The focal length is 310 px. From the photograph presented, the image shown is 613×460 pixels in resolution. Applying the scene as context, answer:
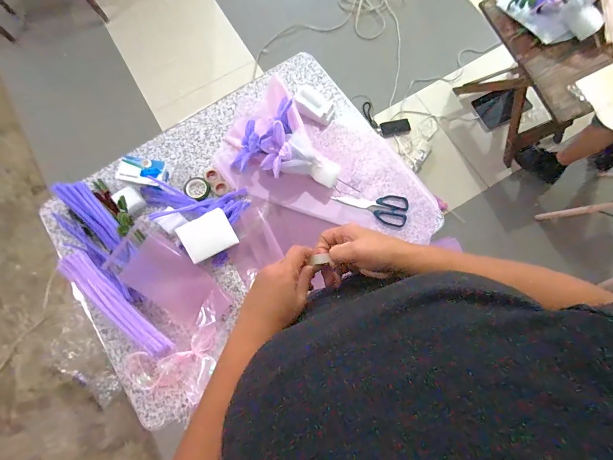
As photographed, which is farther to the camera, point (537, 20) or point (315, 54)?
point (315, 54)

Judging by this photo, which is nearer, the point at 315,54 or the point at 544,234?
the point at 544,234

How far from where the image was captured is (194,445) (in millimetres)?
342

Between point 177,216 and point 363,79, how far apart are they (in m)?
1.319

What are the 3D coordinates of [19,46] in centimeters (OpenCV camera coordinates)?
(-155.0, -98.9, 169.0)

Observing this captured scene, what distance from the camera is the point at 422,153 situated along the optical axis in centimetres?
147.5

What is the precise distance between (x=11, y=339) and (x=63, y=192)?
1127mm

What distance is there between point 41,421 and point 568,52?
2.483 m

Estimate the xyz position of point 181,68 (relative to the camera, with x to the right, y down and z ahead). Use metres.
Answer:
(-0.664, -0.861, 1.666)

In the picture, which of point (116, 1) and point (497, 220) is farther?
point (116, 1)

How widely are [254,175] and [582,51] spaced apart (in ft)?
3.809

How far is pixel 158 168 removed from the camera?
2.405ft

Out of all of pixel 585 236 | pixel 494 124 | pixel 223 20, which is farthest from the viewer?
pixel 223 20

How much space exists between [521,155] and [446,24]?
0.881 m

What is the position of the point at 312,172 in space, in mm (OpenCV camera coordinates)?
(13, -134, 723)

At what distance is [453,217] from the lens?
147.0 centimetres

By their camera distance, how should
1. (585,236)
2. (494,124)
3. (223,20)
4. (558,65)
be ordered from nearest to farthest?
(558,65), (585,236), (494,124), (223,20)

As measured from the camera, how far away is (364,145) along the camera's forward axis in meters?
0.788

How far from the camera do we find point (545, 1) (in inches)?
39.37

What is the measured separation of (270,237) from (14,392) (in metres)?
1.487

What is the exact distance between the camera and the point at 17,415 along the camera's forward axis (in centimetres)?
132.4

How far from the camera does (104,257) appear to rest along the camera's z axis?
27.96 inches

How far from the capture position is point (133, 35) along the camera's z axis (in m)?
1.709
